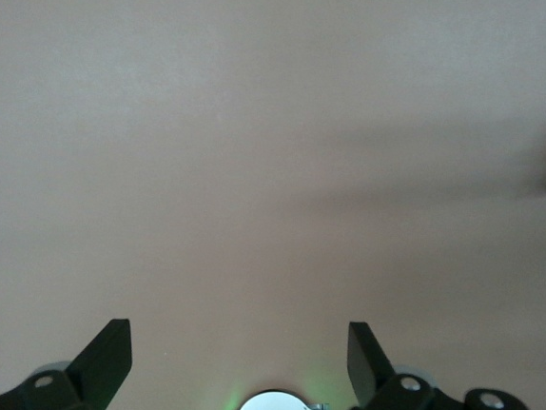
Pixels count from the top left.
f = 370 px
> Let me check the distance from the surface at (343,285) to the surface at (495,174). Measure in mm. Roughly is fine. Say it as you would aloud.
two hundred ninety-five millimetres
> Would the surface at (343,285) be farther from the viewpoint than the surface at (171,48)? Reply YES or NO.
YES
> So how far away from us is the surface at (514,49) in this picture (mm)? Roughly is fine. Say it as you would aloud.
five hundred thirty-eight millimetres
